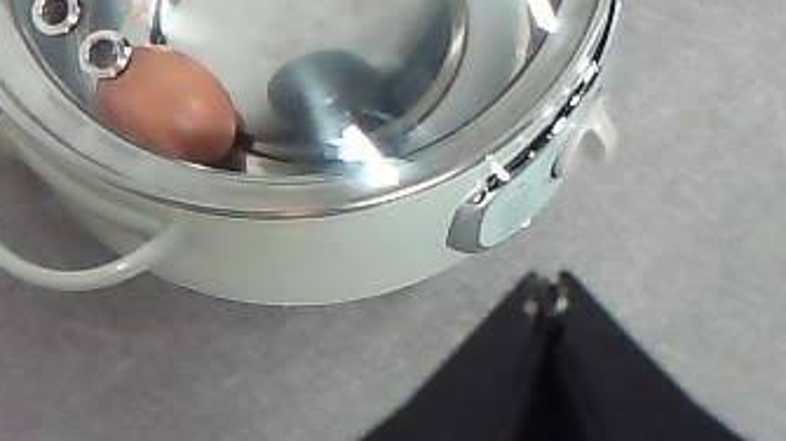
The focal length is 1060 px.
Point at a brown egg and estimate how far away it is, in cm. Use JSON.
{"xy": [167, 109], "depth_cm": 39.0}
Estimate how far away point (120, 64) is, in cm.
39.0
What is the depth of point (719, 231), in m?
0.500
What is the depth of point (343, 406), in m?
0.447
